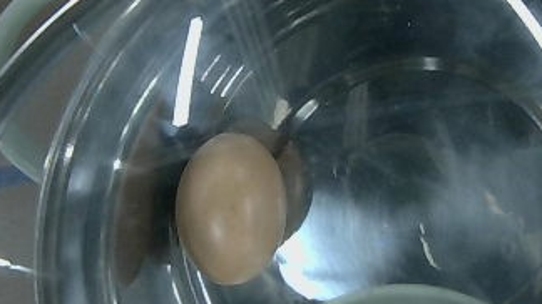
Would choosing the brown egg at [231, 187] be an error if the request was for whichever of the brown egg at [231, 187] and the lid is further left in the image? no
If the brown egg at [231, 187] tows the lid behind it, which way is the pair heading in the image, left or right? left
